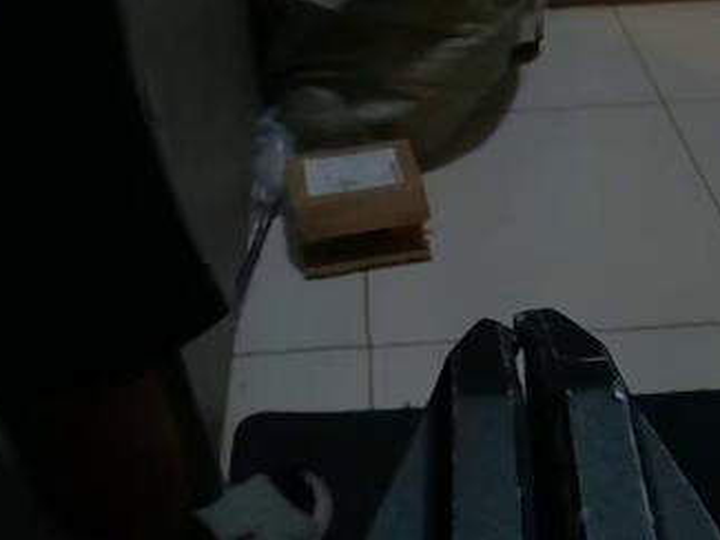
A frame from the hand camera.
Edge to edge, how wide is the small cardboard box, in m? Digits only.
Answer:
0.20
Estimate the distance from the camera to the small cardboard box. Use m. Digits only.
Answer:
1.32
